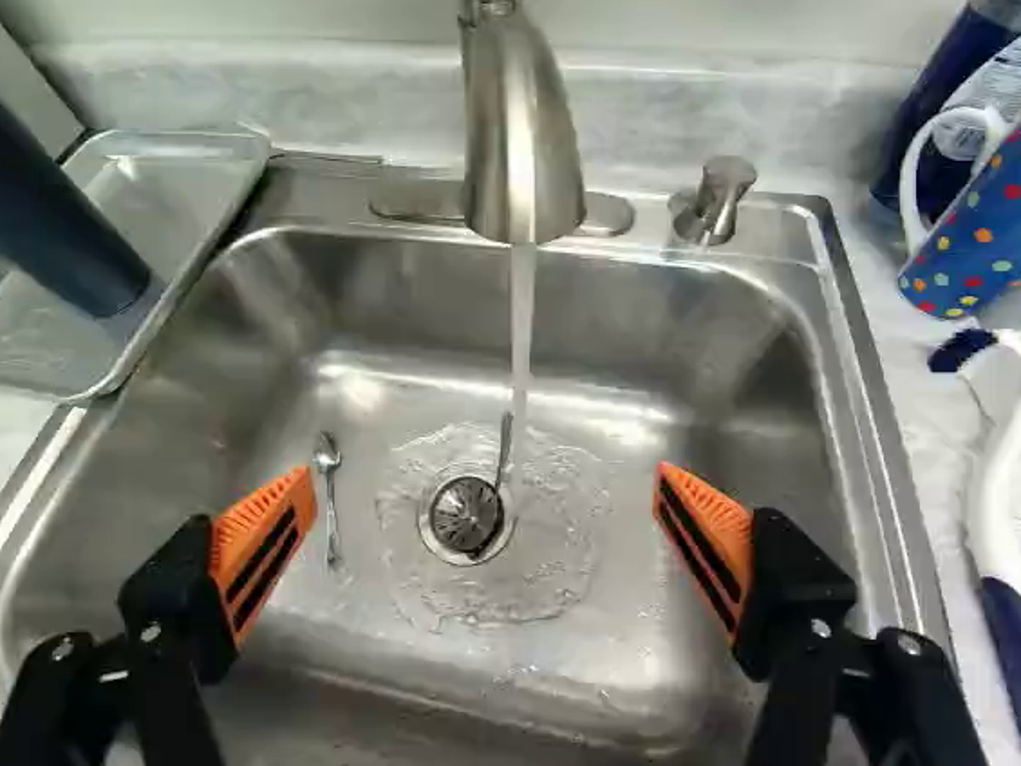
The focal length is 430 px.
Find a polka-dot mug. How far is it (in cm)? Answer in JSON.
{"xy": [980, 250], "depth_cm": 28.4}
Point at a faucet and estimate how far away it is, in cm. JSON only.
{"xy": [523, 196], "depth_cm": 16.7}
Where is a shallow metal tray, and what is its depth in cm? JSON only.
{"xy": [168, 186], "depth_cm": 46.8}
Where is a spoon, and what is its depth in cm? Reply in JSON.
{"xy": [326, 457], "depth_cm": 52.7}
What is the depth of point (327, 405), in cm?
55.6
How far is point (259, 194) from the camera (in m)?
0.457
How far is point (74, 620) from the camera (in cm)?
30.3
